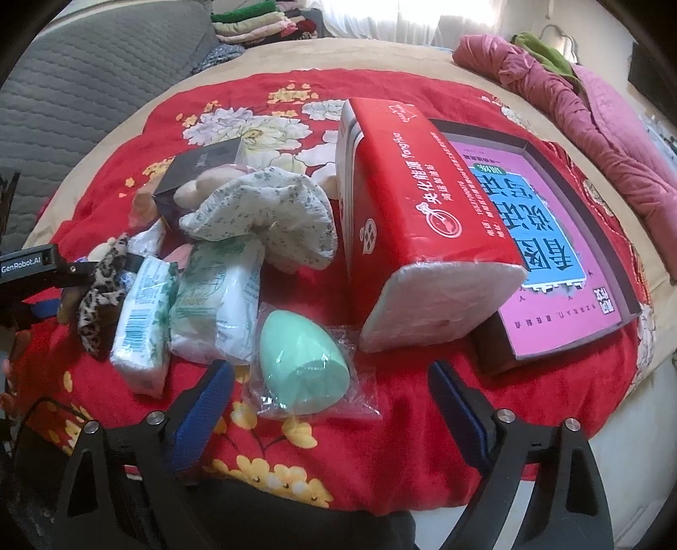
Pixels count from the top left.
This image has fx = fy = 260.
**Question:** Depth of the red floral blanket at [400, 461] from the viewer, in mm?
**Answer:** Approximately 123 mm.

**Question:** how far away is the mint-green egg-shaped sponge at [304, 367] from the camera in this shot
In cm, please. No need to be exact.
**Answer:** I'd estimate 11 cm.

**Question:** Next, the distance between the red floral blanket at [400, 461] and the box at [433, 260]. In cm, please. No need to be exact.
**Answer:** Approximately 11 cm.

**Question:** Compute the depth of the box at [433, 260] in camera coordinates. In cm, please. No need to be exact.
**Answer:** The box at [433, 260] sits about 9 cm away.

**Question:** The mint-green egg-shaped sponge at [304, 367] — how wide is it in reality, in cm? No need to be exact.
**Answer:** I'd put it at 4 cm.

